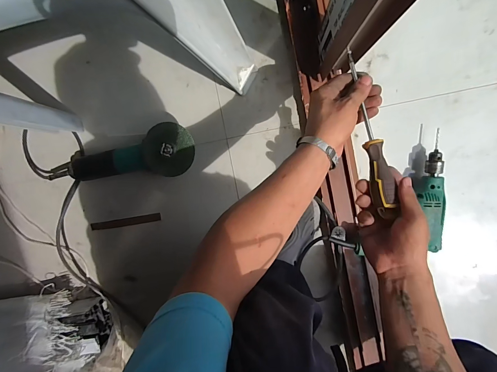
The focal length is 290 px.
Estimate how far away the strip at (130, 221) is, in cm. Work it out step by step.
Opposite edges: (90, 228), (161, 216)
Physical size ≈ 16.0 cm
Size in pixels = √((161 − 90)² + (228 − 216)²) = 72 px
Distance from the camera = focal length × physical size ÷ size in pixels = 290 × 16.0 ÷ 72 = 64.4 cm
